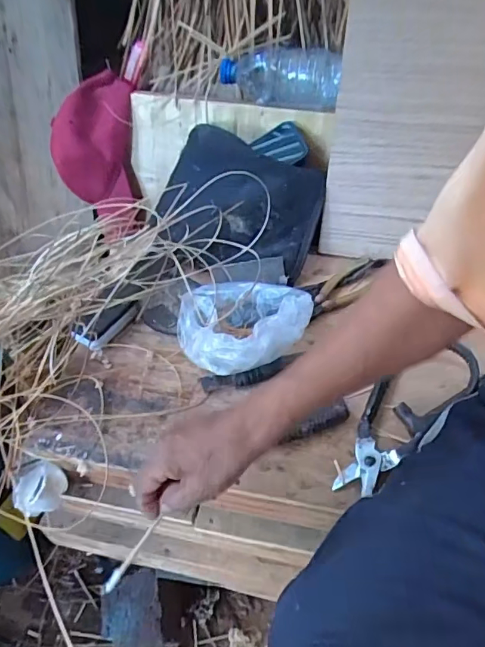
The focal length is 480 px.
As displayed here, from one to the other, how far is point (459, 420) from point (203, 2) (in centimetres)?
69.9

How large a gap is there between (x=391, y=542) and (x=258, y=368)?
23.1cm

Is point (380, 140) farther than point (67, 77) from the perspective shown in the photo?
No

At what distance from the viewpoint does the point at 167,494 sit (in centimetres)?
38.7

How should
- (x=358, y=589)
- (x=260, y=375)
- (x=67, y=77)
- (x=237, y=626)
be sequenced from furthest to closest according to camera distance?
(x=67, y=77) → (x=237, y=626) → (x=260, y=375) → (x=358, y=589)

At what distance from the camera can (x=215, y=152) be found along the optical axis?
668mm

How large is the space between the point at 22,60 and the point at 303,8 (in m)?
0.48

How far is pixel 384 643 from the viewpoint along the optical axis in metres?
0.33

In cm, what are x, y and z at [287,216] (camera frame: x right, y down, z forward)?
(6.1, -14.5, 64.9)

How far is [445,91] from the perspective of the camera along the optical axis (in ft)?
1.97

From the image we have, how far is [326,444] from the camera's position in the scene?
0.50 meters

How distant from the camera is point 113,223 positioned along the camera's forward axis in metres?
0.65

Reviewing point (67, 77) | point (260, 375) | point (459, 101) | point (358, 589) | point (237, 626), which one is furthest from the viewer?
point (67, 77)

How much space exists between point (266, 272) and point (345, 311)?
118mm

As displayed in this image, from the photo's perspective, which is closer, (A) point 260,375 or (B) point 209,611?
(A) point 260,375

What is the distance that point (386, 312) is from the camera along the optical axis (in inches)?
13.87

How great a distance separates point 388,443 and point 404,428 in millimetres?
27

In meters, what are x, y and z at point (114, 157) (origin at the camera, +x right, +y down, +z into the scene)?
(-0.196, -0.255, 0.734)

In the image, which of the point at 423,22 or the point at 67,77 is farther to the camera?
the point at 67,77

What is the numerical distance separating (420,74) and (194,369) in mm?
461

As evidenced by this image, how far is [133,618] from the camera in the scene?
0.62 m

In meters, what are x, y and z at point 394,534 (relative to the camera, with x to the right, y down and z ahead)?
(0.119, 0.166, 0.376)

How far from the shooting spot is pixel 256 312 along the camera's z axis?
61.2 centimetres
